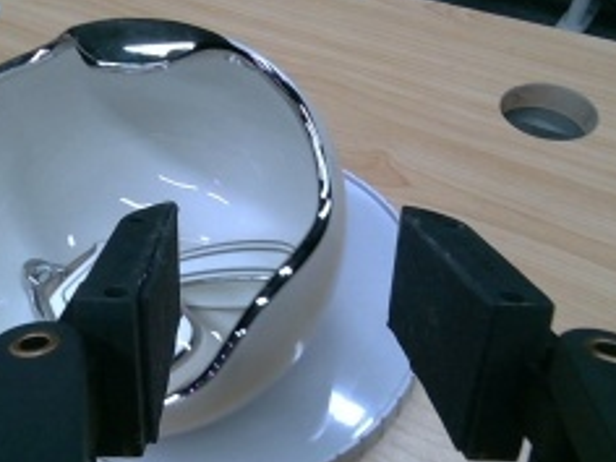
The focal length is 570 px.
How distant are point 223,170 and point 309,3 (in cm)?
23.6

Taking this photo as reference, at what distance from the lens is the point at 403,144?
12.14 inches

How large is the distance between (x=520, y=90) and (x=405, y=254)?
27.8cm

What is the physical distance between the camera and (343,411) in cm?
19.9

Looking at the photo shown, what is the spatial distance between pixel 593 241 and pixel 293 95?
172 mm

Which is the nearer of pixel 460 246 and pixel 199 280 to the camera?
pixel 460 246

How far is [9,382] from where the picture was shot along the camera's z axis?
59mm

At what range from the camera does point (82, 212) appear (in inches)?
8.48

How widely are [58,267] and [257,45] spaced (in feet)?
0.730

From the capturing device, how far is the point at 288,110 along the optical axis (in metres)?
0.167

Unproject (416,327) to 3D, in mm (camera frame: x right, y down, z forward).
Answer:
(18, 16, 98)

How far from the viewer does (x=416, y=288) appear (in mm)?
98

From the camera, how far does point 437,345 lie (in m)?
0.090

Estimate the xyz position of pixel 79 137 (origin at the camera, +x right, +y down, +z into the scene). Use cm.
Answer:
(-8.9, -3.7, 21.3)

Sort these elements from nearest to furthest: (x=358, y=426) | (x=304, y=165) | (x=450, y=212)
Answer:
(x=304, y=165), (x=358, y=426), (x=450, y=212)

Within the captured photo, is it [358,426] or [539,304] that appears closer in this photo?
[539,304]

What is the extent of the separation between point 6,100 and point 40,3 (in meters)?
0.282

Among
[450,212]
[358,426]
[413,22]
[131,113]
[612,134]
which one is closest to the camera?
[358,426]

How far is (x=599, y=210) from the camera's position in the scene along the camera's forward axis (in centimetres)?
28.0

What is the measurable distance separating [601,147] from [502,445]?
0.266m

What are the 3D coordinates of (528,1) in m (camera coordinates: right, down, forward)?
(0.596, -0.629, 1.626)

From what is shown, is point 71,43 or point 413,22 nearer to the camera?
point 71,43

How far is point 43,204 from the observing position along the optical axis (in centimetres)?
21.0
